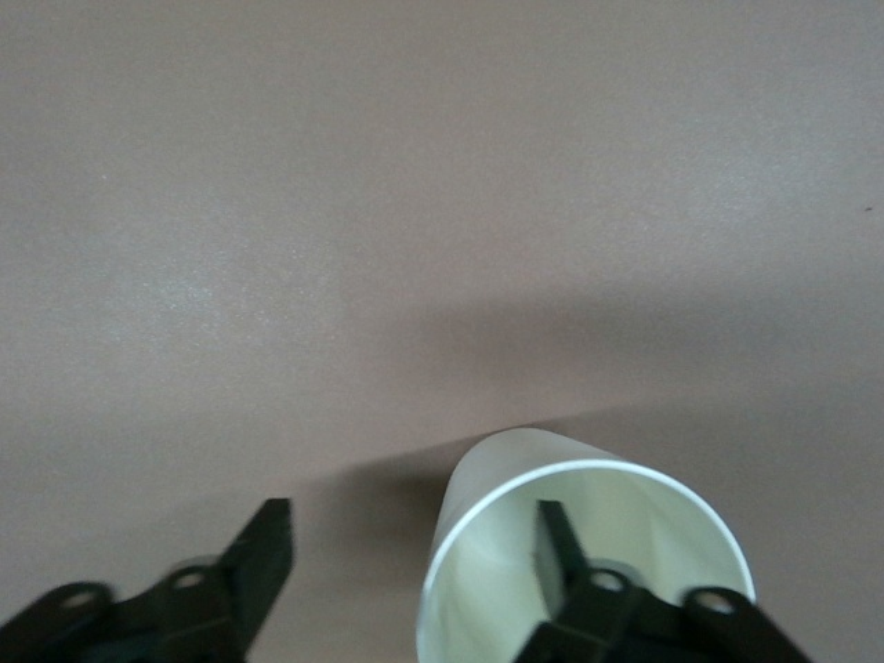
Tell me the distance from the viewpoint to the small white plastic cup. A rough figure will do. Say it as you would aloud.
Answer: one hundred ninety-three millimetres
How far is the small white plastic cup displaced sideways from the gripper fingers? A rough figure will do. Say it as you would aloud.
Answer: right eighty-one millimetres
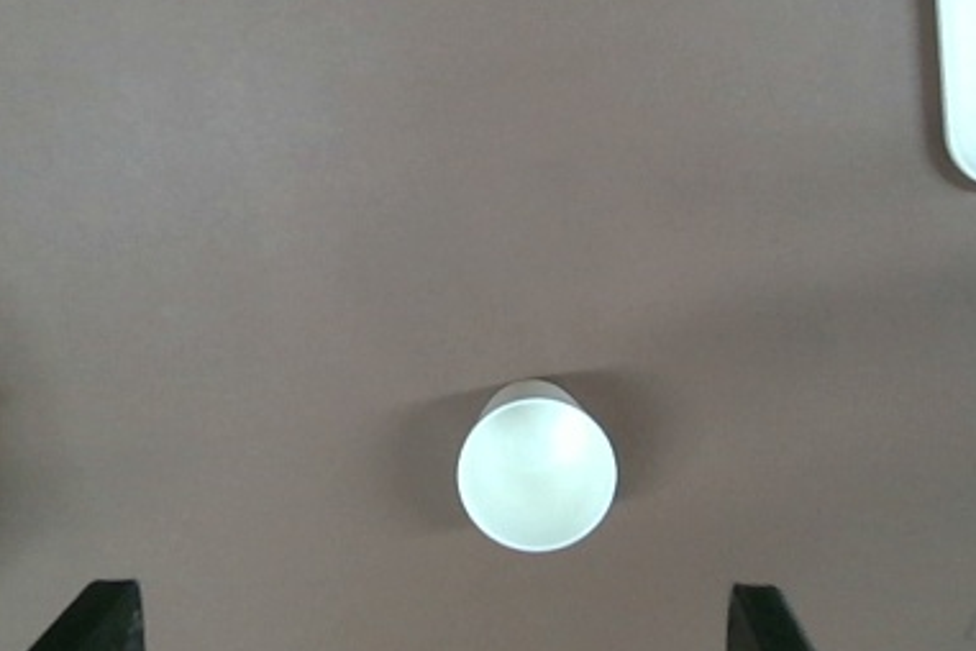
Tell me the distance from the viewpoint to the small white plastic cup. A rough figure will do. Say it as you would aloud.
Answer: four hundred ninety-two millimetres
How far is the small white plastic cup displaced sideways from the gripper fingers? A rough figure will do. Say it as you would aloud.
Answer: right twenty-nine millimetres
